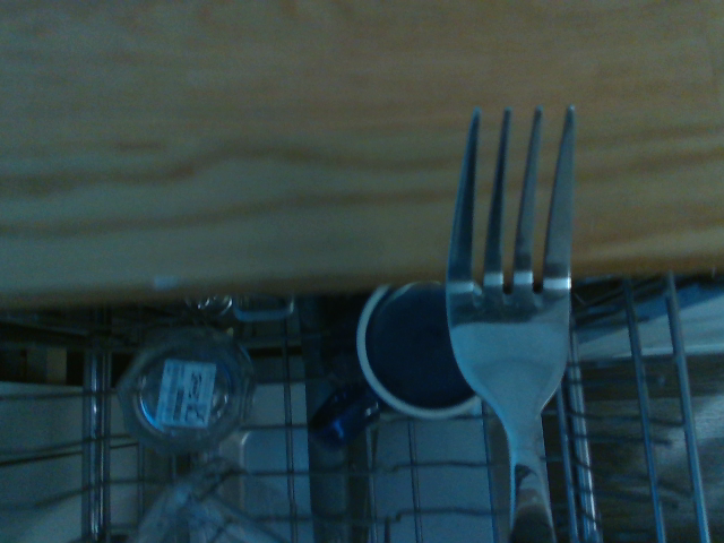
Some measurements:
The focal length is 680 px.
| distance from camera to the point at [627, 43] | 0.204 m |
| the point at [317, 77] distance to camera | 0.206 m |
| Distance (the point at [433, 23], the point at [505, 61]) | 0.025 m |
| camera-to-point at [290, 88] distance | 0.206 m |
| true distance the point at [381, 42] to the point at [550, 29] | 0.050 m |
